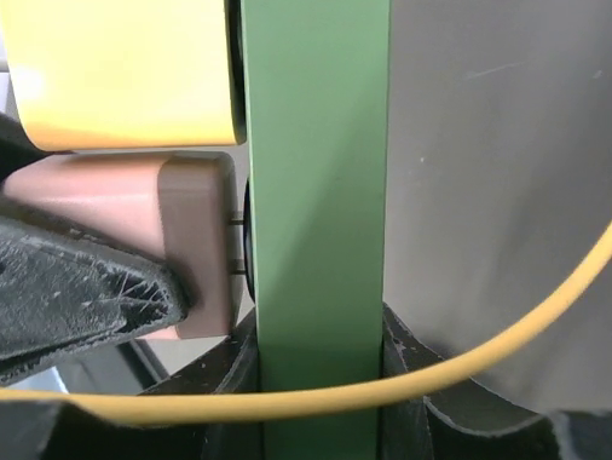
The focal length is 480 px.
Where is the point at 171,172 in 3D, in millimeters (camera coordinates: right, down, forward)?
(-27, -12, 98)

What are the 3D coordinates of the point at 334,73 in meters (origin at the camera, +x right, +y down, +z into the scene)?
(0.006, -0.030, 0.091)

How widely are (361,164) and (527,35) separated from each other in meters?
0.144

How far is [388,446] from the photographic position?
0.105m

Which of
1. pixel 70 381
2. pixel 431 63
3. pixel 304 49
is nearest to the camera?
pixel 304 49

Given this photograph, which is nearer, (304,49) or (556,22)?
(304,49)

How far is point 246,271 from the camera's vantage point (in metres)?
0.112

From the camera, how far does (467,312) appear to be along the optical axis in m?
0.212

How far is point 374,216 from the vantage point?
0.098 metres

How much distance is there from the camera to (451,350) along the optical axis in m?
0.218

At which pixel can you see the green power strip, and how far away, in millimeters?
[312, 136], 94 millimeters

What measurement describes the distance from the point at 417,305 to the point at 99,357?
0.372 metres

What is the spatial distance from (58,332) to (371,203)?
0.070 meters

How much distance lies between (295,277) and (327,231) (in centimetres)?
1.2

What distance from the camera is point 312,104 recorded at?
9.3cm

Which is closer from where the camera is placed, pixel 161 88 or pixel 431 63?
pixel 161 88

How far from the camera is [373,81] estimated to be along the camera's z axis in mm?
91

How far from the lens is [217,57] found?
9.2cm
